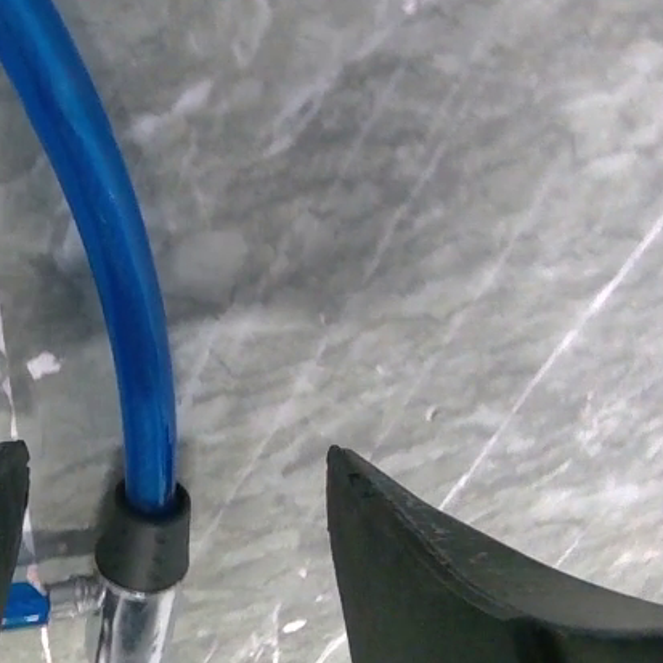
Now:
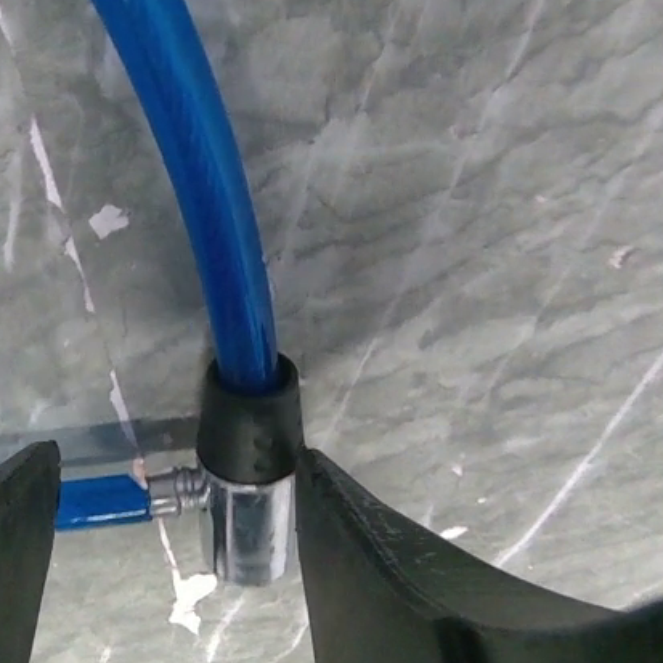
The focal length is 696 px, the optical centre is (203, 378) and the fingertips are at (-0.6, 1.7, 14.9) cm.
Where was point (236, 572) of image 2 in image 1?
out of view
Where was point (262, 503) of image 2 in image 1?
[149, 609]
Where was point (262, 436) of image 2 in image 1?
[159, 553]
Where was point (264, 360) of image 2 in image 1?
[165, 478]
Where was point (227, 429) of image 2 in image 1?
[128, 541]
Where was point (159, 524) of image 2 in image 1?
[45, 627]
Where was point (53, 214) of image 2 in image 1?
out of view
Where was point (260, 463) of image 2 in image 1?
[154, 572]
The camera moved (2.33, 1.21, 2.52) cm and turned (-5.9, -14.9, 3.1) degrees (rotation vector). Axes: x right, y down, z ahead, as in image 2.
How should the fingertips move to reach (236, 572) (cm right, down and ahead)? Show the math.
In image 1: out of view, so can't triangulate
Depth: about 17.1 cm
Right of the camera = (x - centre x) * depth / focal length = (236 - 203) * 17.1 / 696 = 0.8 cm
Down from the camera = (y - centre y) * depth / focal length = (572 - 378) * 17.1 / 696 = 4.8 cm
Offset = (right, down, depth) - fingertips = (0.8, 4.8, 17.1) - (-0.6, 1.7, 14.9) = (1.4, 3.1, 2.2) cm
Between the fingers? no
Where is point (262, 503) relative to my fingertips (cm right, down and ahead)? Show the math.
In image 1: (149, 609)
Lens distortion: small
Corrected for the turn = (149, 609) rotated by (5.9, 14.9, -3.1) degrees = (341, 532)
Disparity in x = 341 - 262 = 79 px
Pixels from centre = 341 - 203 = 138 px
Depth = (focal length * move right - pixels from centre * move ahead) / disparity = (696 * 2.33 - 138 * 2.52) / 79 = (1621.68 - 347.76) / 79 = 1273.92 / 79 = 16.1 cm
Right of the camera = (x - centre x) * depth / focal length = (262 - 203) * 16.1 / 696 = 1.4 cm
Down from the camera = (y - centre y) * depth / focal length = (503 - 378) * 16.1 / 696 = 2.9 cm
Offset = (right, down, depth) - fingertips = (1.4, 2.9, 16.1) - (-0.6, 1.7, 14.9) = (2.0, 1.2, 1.2) cm
Between the fingers? maybe
